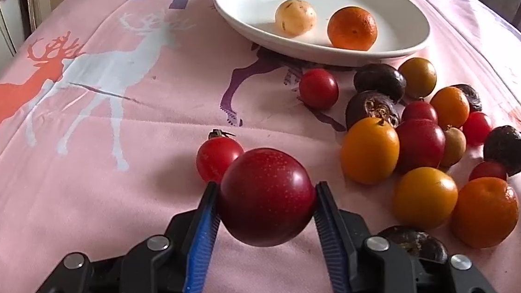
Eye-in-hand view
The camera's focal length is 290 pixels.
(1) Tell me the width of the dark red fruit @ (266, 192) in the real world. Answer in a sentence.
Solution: The dark red fruit @ (266, 192) measures 4 cm across.
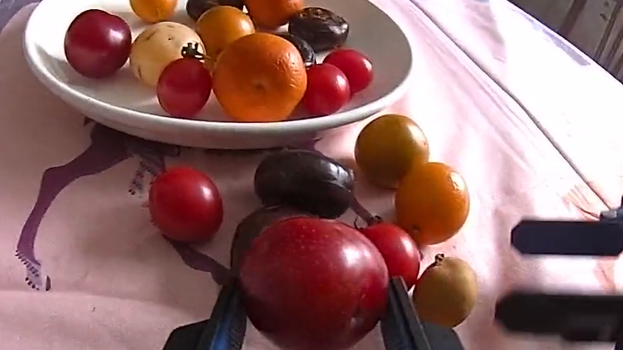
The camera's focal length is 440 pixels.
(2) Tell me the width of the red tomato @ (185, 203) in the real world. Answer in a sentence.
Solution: The red tomato @ (185, 203) measures 3 cm across.
